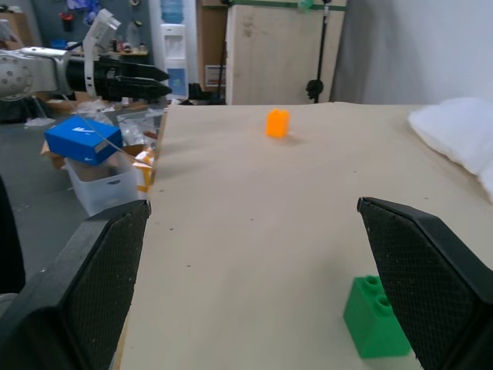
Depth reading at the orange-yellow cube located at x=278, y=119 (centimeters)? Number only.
51.3
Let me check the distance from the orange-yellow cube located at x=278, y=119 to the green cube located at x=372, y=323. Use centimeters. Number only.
38.8
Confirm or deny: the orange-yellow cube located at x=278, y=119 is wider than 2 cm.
Yes.
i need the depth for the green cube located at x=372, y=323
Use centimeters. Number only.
17.6
